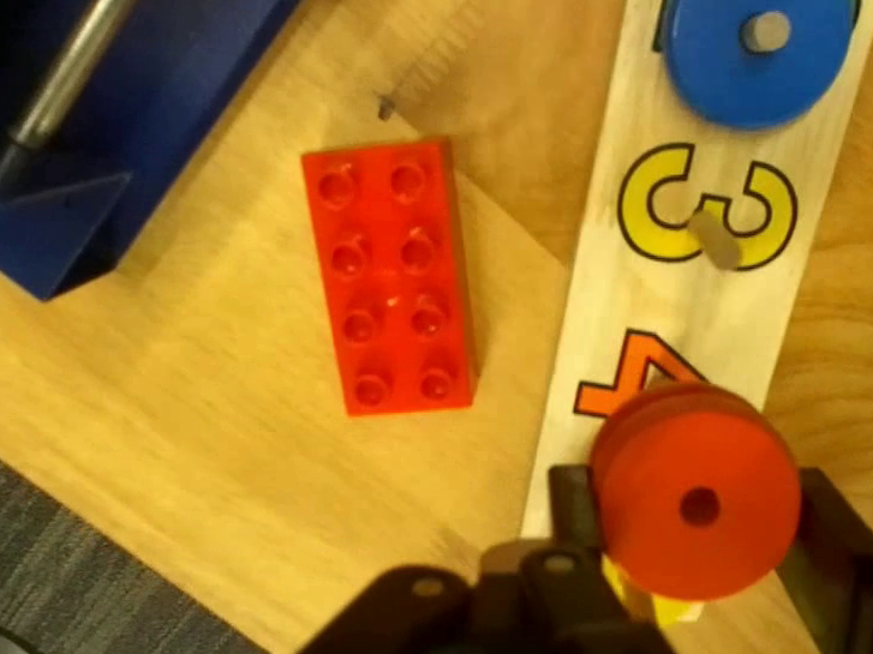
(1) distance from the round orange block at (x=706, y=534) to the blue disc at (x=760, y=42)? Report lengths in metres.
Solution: About 0.095 metres
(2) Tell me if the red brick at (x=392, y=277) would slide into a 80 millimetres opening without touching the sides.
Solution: Yes
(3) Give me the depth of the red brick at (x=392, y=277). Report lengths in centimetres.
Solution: About 20.3 centimetres
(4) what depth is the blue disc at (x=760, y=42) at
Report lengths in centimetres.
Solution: About 16.9 centimetres
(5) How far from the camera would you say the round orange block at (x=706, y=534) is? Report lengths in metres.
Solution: About 0.166 metres
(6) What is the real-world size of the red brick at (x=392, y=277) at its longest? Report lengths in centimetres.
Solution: About 6.3 centimetres
